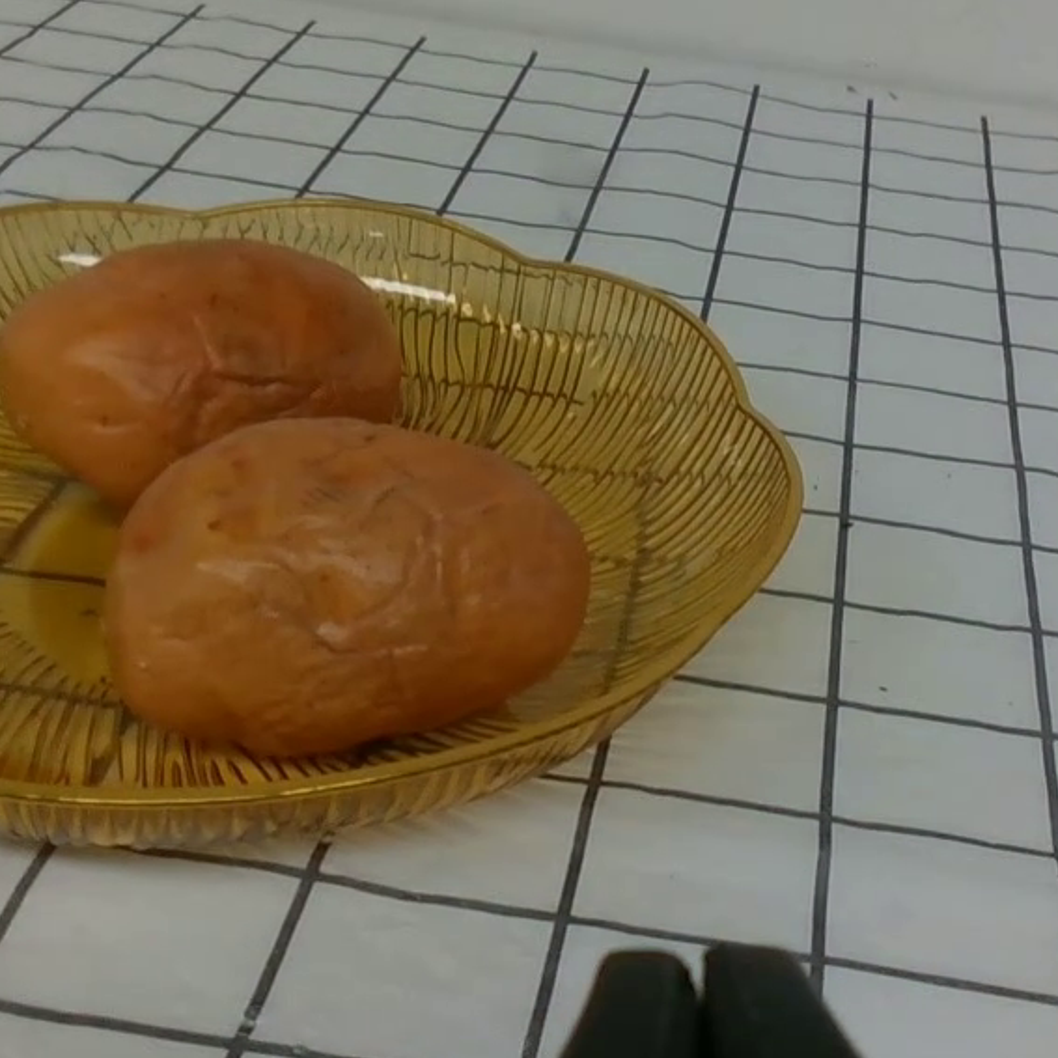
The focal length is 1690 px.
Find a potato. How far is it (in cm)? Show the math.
Location: (348, 594)
Edge pixels: (107, 587), (588, 587)
Size in the image = 588 − 107 = 481 px
True size ≈ 9.3 cm
Depth = focal length × true size / size in the image = 1690 × 9.3 / 481 = 32.7 cm
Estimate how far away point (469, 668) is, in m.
0.330
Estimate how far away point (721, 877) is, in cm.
33.5
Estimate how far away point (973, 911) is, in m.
0.335
